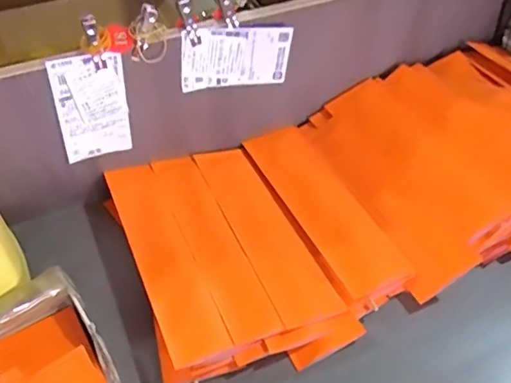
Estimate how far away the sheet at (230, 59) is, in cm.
58.8
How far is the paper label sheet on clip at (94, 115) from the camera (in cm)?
56.1
